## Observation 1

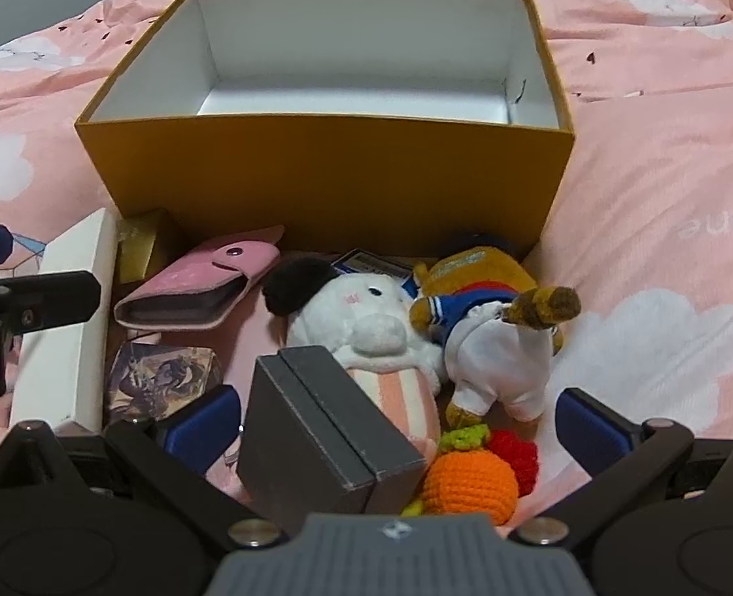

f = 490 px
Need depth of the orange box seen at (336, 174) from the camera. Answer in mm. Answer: 273
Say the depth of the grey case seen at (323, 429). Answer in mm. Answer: 149
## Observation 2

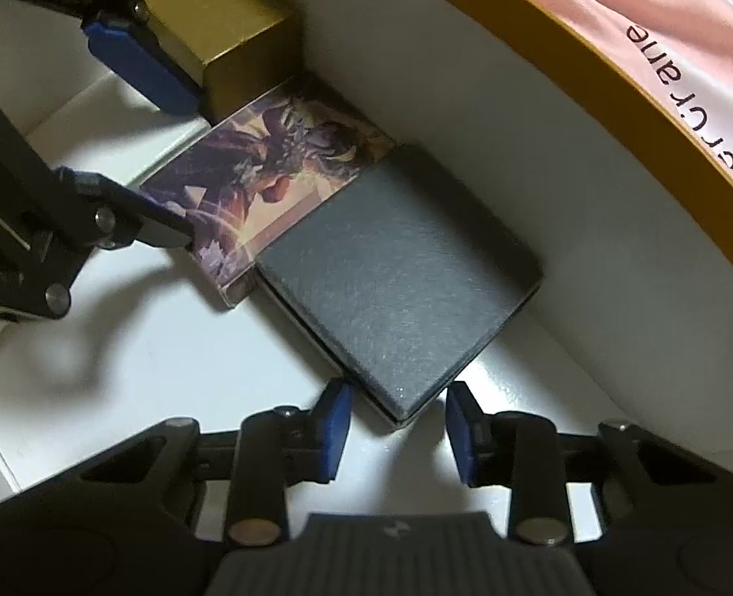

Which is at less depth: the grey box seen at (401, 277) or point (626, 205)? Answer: point (626, 205)
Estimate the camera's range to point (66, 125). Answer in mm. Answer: 176
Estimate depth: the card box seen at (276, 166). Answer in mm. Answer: 175
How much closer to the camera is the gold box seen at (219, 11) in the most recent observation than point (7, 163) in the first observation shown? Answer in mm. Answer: 129
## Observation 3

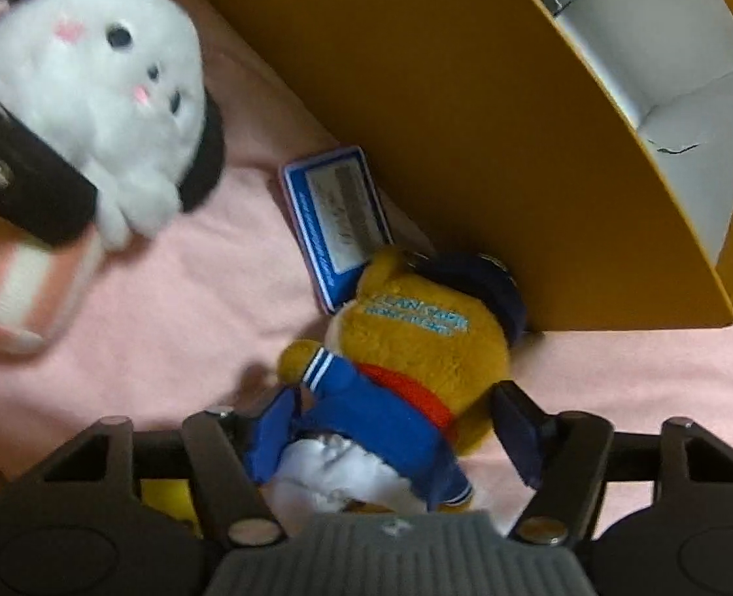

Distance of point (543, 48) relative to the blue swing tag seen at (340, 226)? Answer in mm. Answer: 102
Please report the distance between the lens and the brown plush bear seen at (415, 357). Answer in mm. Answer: 145
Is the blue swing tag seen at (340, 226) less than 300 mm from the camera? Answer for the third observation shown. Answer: yes
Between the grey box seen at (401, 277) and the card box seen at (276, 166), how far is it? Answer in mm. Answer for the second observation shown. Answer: 64
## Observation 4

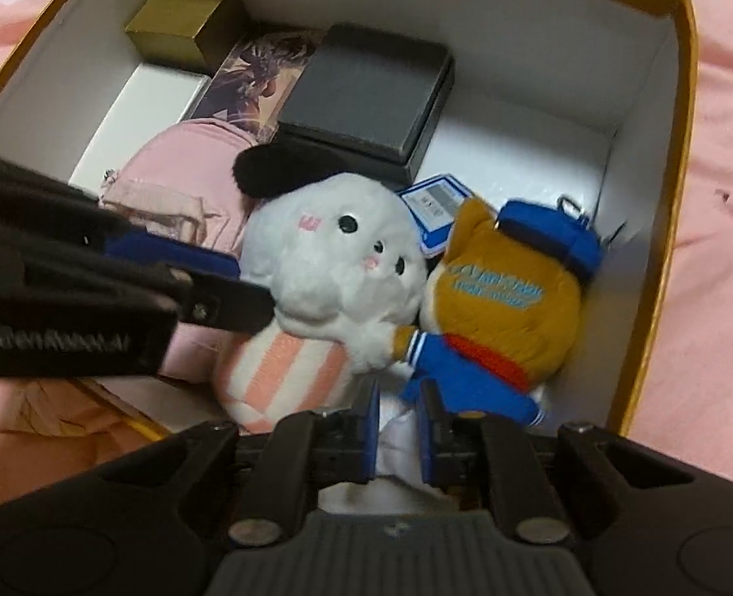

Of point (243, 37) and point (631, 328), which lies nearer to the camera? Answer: point (631, 328)
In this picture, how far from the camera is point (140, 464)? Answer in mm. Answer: 72
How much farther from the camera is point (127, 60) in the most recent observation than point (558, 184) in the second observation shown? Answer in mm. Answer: 135
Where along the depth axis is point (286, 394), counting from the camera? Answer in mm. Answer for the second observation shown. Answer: 172
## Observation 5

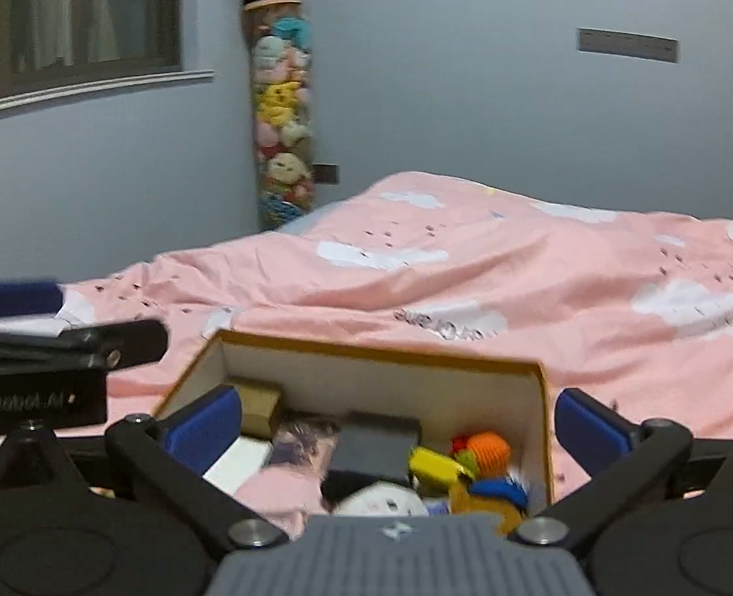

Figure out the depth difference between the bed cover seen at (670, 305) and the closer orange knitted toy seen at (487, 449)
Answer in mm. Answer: 201
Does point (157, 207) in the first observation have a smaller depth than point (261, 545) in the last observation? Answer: no
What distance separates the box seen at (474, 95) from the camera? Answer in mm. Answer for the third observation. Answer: 131
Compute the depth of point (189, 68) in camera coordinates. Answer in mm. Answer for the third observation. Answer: 122
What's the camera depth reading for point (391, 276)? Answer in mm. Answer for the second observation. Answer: 155
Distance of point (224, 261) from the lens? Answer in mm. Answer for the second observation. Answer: 164
